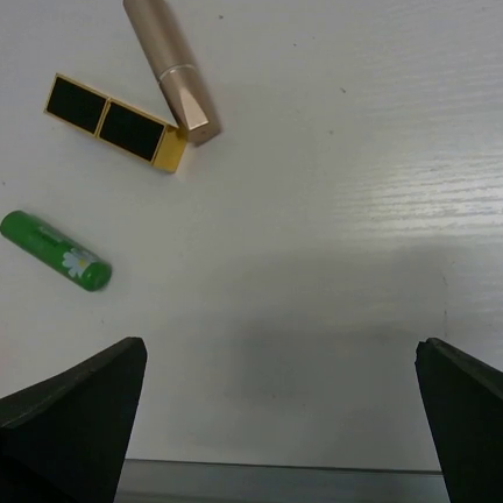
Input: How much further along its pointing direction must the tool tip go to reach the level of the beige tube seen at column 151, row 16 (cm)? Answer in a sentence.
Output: Along the gripper's pointing direction, the beige tube seen at column 151, row 16 lies ahead of the fingertips by 16.3 centimetres.
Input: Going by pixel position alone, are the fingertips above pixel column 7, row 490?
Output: Yes.
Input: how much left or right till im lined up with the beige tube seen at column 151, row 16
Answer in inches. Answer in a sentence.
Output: Laterally, the beige tube seen at column 151, row 16 lies away from the gripper tips by 2.5 inches to the left.
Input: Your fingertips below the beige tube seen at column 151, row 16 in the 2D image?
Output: Yes.
